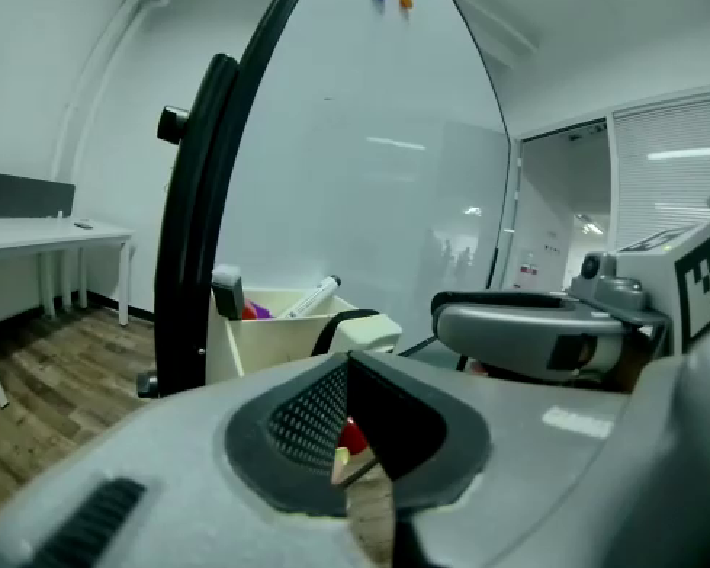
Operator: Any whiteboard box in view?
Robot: yes
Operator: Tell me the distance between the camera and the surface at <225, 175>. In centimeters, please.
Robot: 13
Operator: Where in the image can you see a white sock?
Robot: no white sock in view
